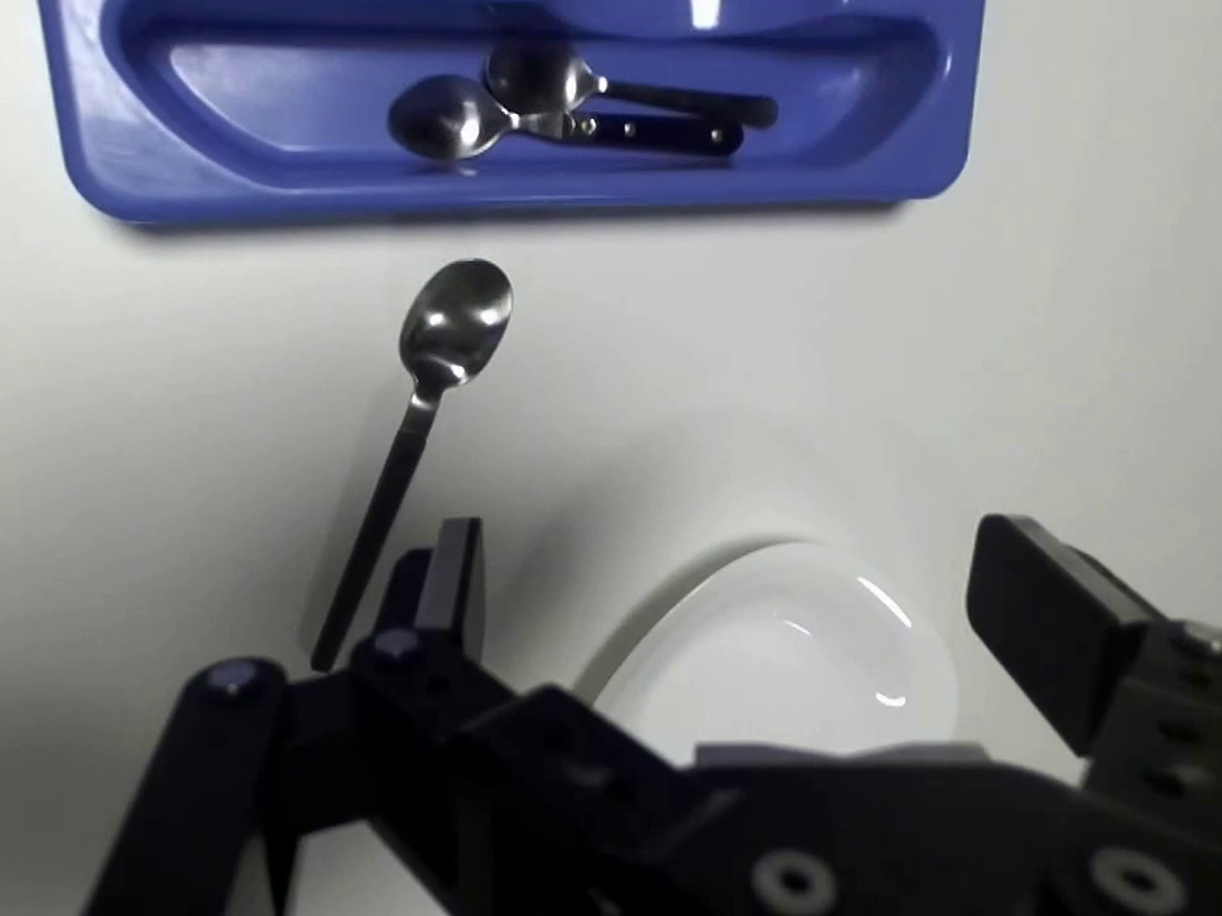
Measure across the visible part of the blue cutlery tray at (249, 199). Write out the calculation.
Physical size ~ 34.5 cm
Edges: (55, 102), (972, 102)
Apparent size = 972 - 55 = 917 px
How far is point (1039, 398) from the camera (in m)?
0.501
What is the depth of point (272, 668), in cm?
11.0
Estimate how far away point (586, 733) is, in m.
0.092
